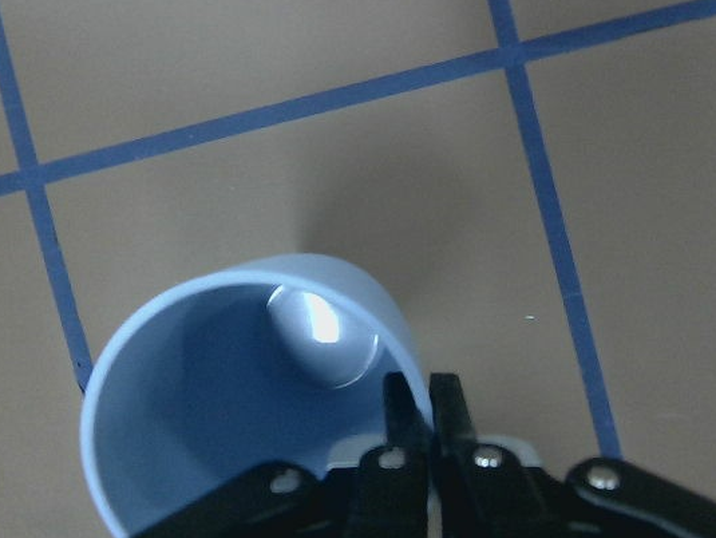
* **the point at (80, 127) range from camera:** 0.305 m
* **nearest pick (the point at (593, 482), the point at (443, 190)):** the point at (593, 482)
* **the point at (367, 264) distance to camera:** 0.301 m
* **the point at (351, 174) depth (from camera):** 0.299 m
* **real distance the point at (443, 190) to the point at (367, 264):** 0.051 m
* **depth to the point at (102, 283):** 0.310 m
